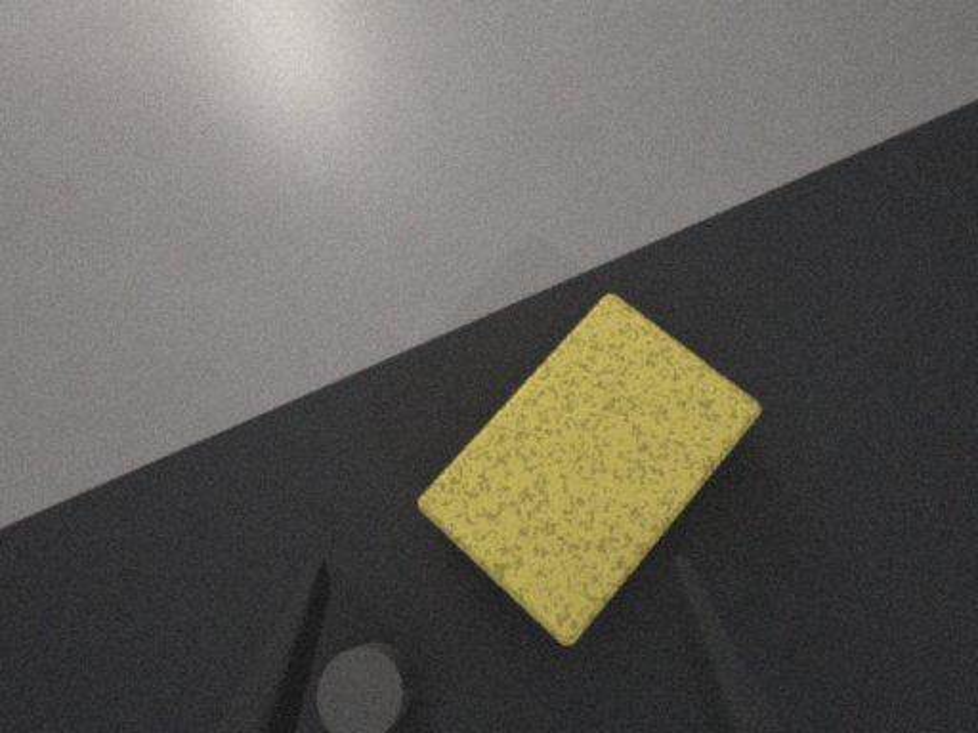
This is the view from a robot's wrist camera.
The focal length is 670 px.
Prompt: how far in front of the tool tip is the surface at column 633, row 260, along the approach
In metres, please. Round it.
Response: I'd say 0.16m.

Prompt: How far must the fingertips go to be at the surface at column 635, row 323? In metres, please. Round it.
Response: approx 0.12m

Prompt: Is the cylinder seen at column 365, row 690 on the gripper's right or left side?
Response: My answer: left.

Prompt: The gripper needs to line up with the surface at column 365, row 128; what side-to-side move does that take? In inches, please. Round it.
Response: Around 2in to the left.

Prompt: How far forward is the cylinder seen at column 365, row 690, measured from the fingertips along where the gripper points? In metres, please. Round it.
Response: Approx. 0.03m.

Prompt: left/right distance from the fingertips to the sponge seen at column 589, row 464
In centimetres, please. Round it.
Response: 3cm to the right to line up with the sponge seen at column 589, row 464.

